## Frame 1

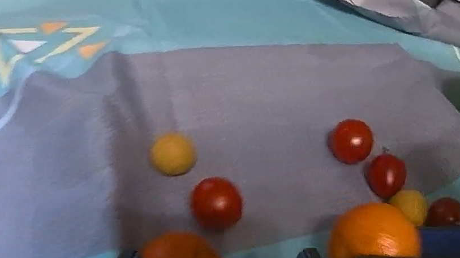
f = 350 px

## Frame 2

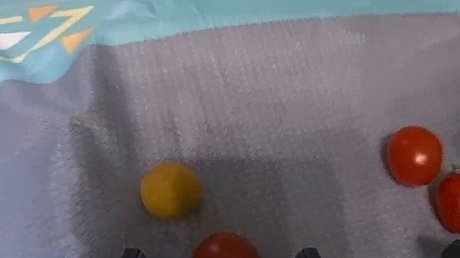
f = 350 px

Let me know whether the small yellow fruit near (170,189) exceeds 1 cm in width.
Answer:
Yes.
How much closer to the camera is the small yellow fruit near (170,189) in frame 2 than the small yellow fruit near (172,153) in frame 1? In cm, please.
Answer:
5.5 cm.
